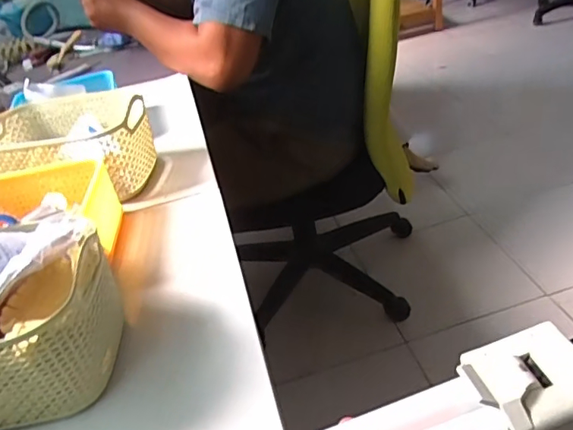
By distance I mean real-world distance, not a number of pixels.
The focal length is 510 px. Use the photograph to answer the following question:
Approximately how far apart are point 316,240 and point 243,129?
571 mm

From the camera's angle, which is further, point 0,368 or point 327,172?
point 327,172

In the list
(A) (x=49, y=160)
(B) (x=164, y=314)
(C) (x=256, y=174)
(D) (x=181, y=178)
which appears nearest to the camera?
(B) (x=164, y=314)

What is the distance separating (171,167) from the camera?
1.907 feet

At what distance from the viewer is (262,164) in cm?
110.0

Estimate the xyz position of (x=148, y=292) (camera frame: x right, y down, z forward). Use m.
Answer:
(-0.110, 0.062, 0.411)

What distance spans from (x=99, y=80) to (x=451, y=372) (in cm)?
101.4

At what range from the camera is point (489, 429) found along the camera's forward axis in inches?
10.30

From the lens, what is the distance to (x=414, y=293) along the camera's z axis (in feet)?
4.424

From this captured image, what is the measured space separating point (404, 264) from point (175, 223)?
1020 mm

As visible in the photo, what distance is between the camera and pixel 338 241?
1.545 metres

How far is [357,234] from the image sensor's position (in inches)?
61.01

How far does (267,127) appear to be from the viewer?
1048 mm

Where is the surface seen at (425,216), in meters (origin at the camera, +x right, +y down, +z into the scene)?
(0.458, 0.004, 1.687)

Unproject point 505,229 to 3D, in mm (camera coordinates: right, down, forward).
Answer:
(649, 42, 1507)

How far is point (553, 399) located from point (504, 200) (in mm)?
1657

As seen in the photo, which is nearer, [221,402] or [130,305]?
[221,402]

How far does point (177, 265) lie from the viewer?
43.2 centimetres

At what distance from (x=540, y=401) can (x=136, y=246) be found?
1.124 feet

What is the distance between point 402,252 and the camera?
1.433m

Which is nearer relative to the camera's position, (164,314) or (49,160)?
(164,314)

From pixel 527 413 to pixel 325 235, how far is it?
1.283 meters

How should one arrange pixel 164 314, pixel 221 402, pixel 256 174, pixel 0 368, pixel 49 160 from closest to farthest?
pixel 0 368 → pixel 221 402 → pixel 164 314 → pixel 49 160 → pixel 256 174
